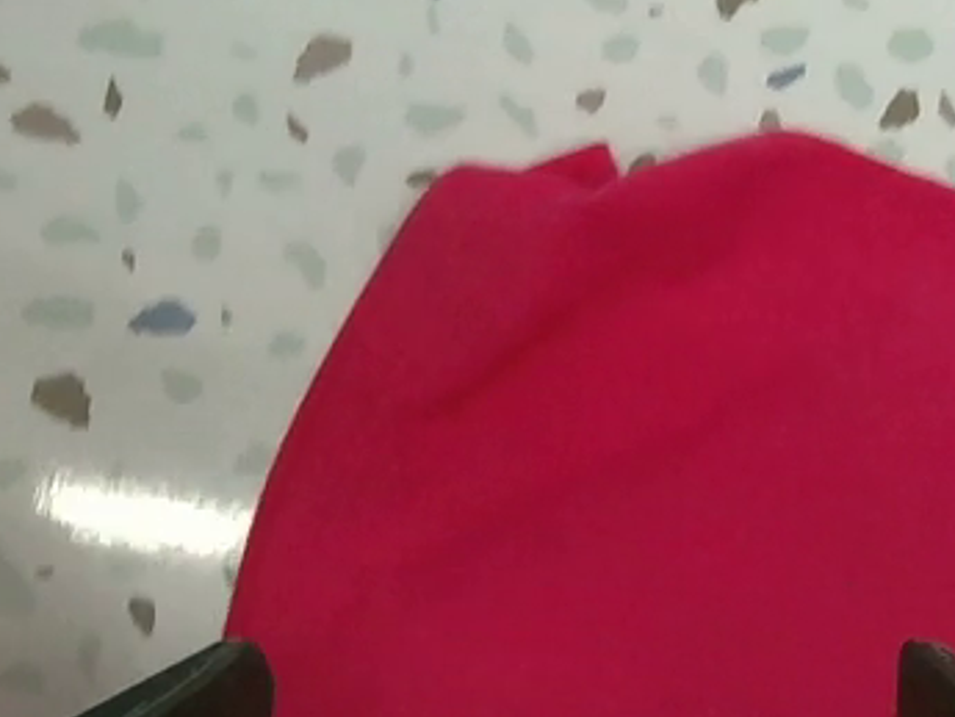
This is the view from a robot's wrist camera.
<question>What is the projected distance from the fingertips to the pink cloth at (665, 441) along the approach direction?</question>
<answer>173 mm</answer>
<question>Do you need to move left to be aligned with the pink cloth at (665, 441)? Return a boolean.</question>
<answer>False</answer>
